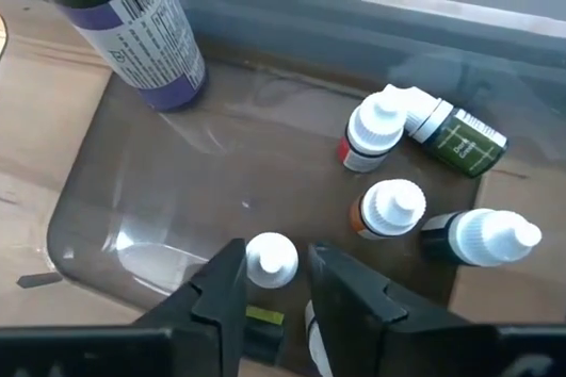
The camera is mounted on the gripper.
from the fingertips, is the tiny white-topped bottle at 480,238 under 3.5cm away
Return a boolean. -> false
The gripper must shift which way to line up with the small white-capped bottle at 387,212, left or right? -> I'd say right.
Guess how far the small white-capped bottle at 387,212 is from the lens. Measure in centimeters. No need to be exact. -> Somewhere near 10cm.
